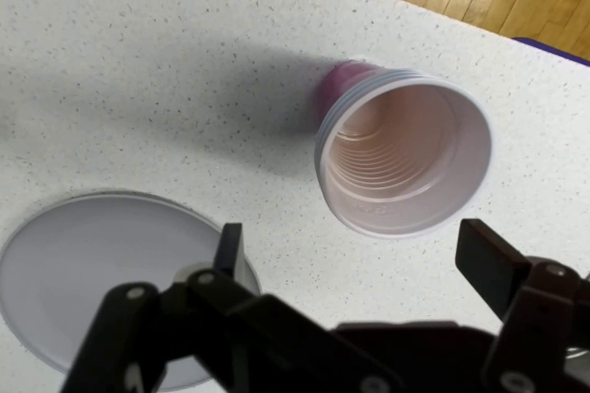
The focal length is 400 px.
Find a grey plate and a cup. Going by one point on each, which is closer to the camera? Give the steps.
Grey plate: pixel (110, 239), depth ≈ 38.6 cm
Cup: pixel (404, 153), depth ≈ 27.8 cm
Compare the depths: 27.8 < 38.6
Closer: cup
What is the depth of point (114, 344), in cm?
9.0
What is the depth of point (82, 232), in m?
0.381
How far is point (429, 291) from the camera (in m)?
0.431
